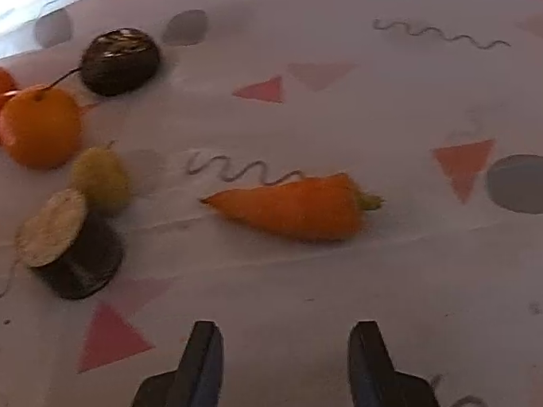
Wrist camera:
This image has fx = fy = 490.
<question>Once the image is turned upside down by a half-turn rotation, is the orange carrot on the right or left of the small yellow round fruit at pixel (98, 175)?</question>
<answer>left</answer>
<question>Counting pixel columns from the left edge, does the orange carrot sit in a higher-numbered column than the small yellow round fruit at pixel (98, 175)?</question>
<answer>yes</answer>
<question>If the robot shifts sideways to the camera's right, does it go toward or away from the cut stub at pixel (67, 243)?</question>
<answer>away from</answer>
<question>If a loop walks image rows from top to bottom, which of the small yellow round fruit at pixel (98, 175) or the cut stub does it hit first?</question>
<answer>the small yellow round fruit</answer>
